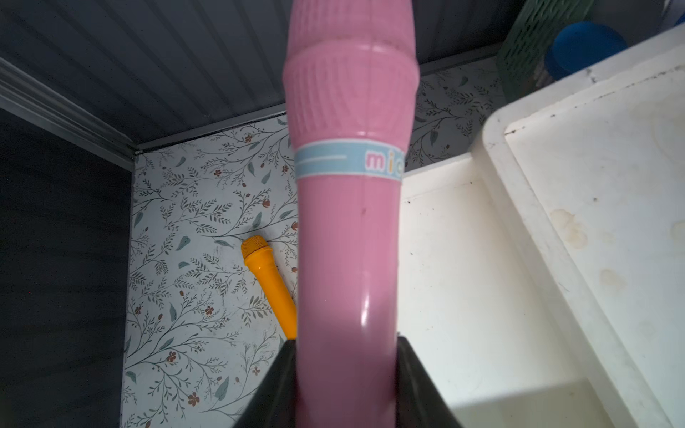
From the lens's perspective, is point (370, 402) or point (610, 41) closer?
point (370, 402)

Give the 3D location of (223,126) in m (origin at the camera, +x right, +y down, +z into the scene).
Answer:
(-0.271, -0.186, 0.546)

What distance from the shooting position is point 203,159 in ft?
1.666

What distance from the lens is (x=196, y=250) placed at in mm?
456

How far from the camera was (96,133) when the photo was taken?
49.1 centimetres

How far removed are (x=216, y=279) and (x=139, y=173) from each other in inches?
11.68

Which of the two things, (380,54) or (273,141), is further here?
(273,141)

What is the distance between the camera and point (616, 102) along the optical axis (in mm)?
186

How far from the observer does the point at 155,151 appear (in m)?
0.528

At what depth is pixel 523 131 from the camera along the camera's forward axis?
18.9 centimetres

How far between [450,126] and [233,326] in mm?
524

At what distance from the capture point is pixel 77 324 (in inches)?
16.03

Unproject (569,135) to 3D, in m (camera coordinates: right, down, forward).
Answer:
(0.175, -0.057, 0.185)

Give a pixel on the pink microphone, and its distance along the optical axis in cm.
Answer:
(348,222), 6.7 cm

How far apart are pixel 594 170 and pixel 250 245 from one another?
41.3 cm

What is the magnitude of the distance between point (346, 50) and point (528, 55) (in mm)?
499

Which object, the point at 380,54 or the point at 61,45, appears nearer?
the point at 380,54

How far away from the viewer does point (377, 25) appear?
2.49 inches
